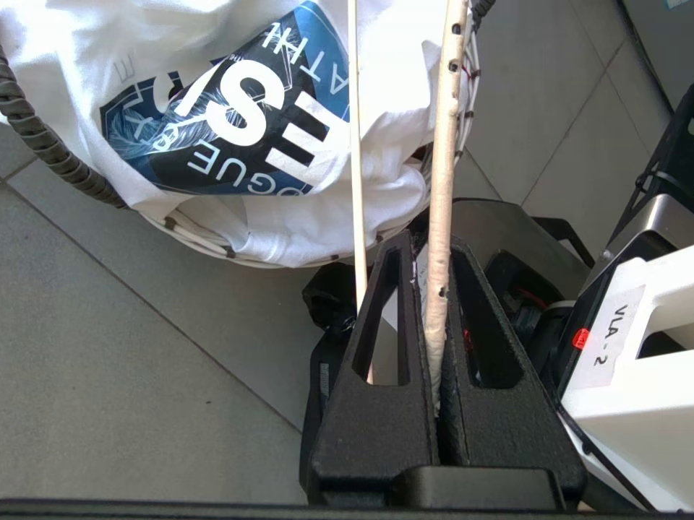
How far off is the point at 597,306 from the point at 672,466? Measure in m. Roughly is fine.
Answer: 0.15 metres
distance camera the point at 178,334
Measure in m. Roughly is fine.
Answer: 0.62 metres
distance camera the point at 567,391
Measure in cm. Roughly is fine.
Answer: 38 centimetres
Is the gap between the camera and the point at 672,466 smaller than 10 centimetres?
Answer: No
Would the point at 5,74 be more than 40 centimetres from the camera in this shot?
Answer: No
